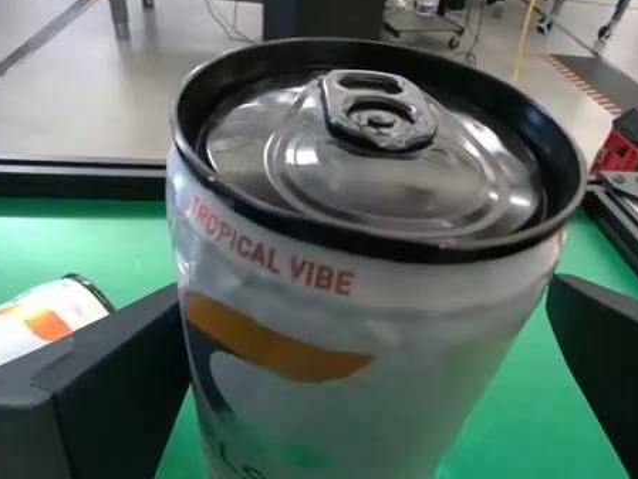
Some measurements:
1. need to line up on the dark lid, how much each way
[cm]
Slide 0.8 cm left and 4.2 cm up.
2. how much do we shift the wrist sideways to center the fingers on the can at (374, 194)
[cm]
For the can at (374, 194): 0.6 cm left.
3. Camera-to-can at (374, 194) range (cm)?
Maybe 6.8 cm.
